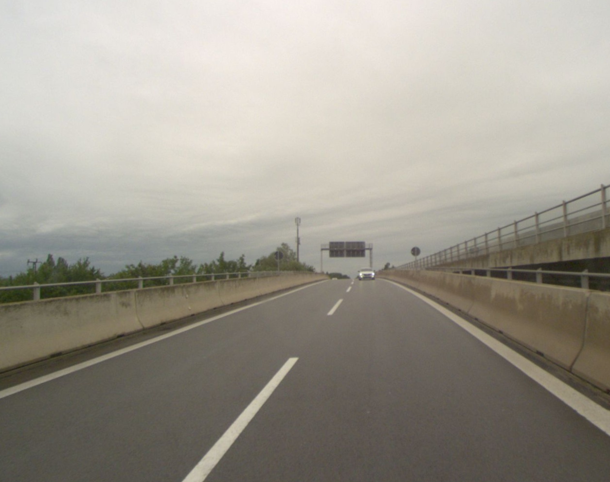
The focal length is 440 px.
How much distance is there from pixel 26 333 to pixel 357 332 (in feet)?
20.2

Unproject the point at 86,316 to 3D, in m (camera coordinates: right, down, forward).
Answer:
(-4.27, 1.57, 9.73)

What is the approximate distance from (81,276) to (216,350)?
141 feet

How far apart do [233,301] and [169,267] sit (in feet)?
110

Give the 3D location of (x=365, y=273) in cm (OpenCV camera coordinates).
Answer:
(718, 375, 4950)

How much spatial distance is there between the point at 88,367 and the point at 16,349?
128 centimetres

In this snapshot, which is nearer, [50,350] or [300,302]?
[50,350]

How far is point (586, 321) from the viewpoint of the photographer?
4.80 metres

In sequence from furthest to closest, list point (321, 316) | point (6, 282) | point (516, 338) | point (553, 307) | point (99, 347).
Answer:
point (6, 282) > point (321, 316) > point (99, 347) > point (516, 338) > point (553, 307)

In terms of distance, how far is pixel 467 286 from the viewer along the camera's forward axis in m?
11.6

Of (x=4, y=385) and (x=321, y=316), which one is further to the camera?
(x=321, y=316)

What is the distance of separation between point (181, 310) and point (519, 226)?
1311cm

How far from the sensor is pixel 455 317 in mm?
11915

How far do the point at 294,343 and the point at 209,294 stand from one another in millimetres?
7528

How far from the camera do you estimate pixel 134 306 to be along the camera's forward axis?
1143cm

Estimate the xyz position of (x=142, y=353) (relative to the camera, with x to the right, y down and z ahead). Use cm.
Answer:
(-317, 230, 952)

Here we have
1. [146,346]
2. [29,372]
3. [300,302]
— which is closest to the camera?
[29,372]

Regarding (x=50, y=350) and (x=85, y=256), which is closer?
(x=50, y=350)

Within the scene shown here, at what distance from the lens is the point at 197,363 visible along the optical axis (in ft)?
26.3

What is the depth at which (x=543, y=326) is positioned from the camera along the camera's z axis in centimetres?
606

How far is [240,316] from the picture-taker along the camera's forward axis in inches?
592

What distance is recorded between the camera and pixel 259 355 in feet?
27.3

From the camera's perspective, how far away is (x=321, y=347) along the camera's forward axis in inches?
345
